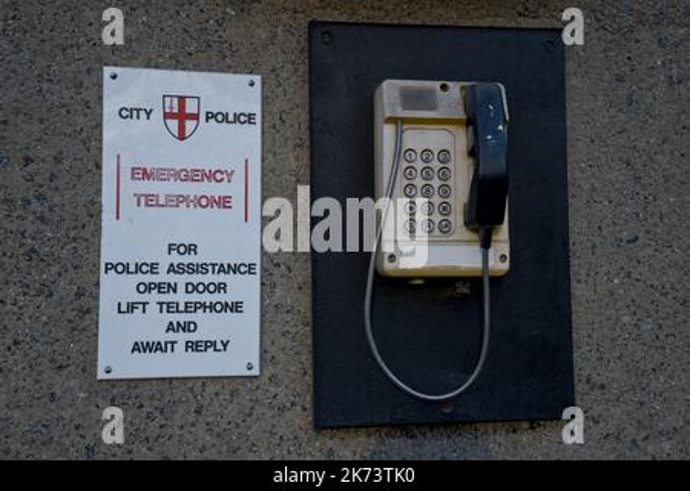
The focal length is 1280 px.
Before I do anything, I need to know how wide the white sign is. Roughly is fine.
About 0.2 metres.

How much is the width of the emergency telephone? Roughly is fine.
About 0.2 metres.

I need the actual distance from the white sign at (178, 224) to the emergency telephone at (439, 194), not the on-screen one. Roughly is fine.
About 0.4 metres.

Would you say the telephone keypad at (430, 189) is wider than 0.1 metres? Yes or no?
No.

